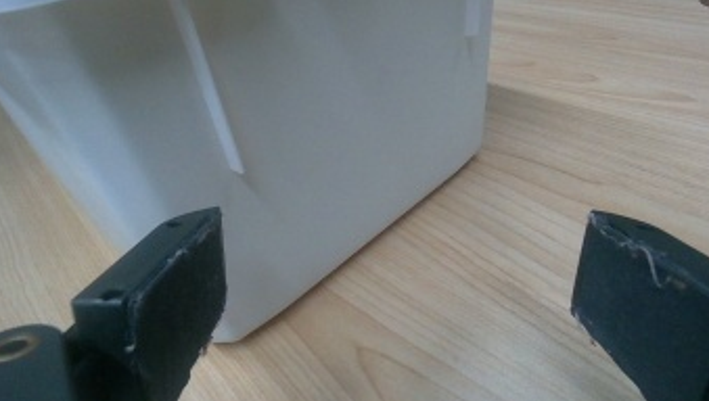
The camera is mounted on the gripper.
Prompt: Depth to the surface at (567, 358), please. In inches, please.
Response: around 5.5 in

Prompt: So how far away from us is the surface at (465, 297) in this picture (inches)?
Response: around 6.4 in

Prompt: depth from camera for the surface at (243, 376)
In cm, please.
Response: around 14.9 cm

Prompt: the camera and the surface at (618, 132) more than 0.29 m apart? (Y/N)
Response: N

